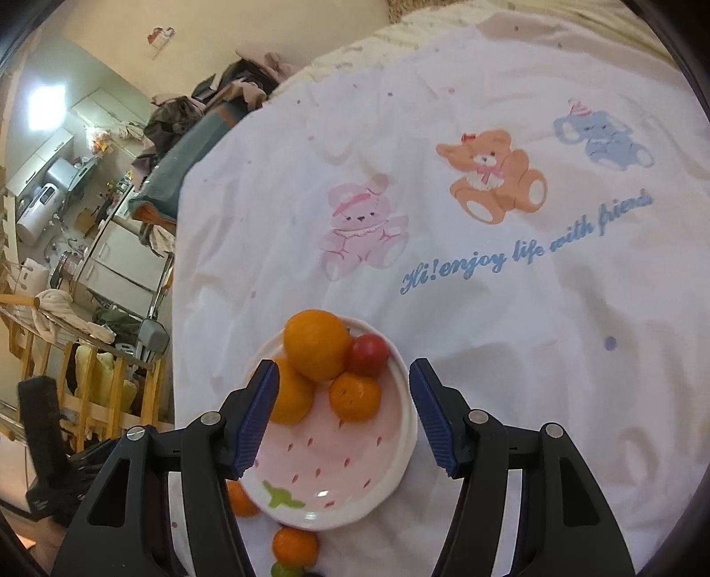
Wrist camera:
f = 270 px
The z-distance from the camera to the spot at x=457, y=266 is 8.1 inches.
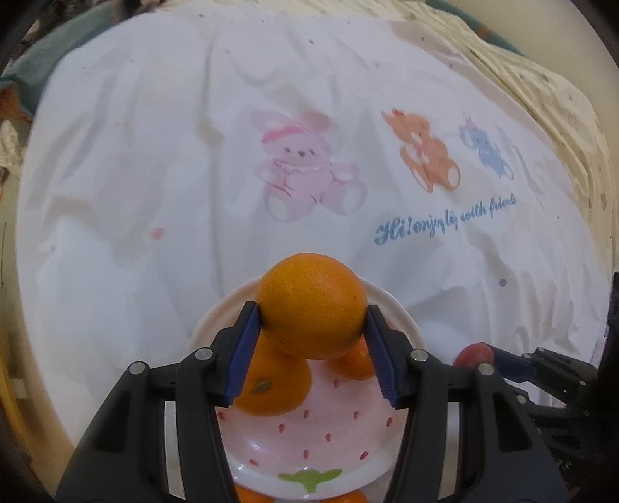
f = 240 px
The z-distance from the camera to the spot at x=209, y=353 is 2.9 inches.
